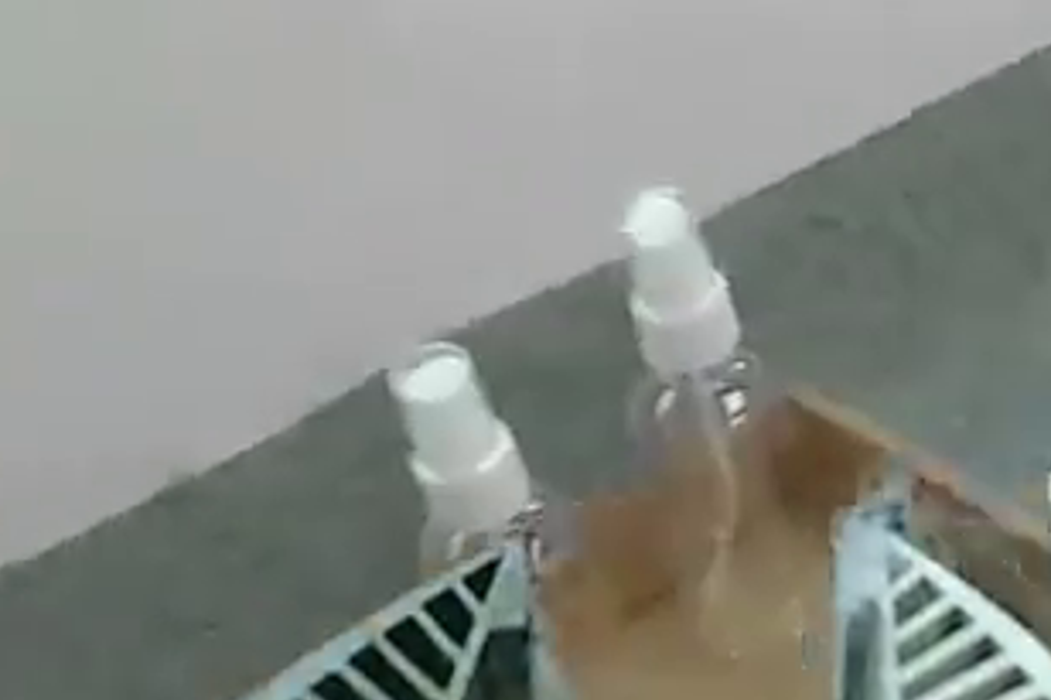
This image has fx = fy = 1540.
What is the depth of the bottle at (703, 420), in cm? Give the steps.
True size ≈ 3.1 cm
Endpoints: (637, 432), (762, 411)
Size in pixels = sqrt((762 - 637)^2 + (432 - 411)^2) = 127 px
Depth = focal length * true size / size in pixels = 1540 * 3.1 / 127 = 37.6 cm
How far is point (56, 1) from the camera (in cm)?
44.1
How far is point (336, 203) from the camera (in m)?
0.52
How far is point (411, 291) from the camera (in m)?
0.55
